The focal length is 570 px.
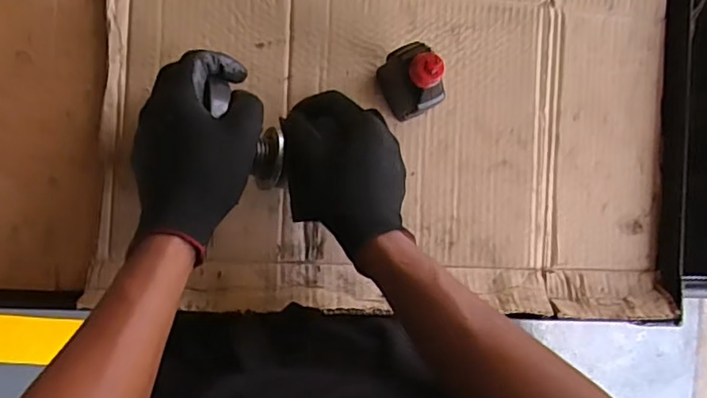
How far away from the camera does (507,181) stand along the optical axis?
0.575 meters

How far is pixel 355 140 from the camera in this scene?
0.450 meters

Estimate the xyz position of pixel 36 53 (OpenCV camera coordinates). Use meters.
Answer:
(-0.292, -0.134, 0.524)

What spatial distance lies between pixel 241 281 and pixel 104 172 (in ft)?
0.527

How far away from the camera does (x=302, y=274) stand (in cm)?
54.5

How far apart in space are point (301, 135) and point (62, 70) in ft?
0.780

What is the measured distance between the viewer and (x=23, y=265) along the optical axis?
52.2 cm

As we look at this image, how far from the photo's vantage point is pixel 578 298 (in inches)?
22.61

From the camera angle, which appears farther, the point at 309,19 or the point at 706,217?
the point at 706,217

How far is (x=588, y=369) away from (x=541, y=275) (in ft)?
3.514

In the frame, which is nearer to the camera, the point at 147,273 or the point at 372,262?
the point at 147,273

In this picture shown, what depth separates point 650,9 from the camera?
593mm

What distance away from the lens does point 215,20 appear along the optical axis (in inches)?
21.32

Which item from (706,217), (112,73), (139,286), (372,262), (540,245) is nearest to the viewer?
(139,286)

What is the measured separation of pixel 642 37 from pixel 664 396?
1297mm

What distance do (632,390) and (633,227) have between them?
116.1cm

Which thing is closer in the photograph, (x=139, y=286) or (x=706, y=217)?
(x=139, y=286)

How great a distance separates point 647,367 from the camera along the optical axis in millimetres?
1524

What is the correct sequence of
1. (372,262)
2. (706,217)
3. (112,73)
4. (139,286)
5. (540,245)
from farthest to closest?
(706,217), (540,245), (112,73), (372,262), (139,286)

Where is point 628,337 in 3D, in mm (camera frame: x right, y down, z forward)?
(722, 362, 1488)

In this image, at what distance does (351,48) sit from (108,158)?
253mm

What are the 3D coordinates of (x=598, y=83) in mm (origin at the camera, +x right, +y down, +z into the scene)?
(254, -120, 589)

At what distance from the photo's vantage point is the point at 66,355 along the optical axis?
0.329 m
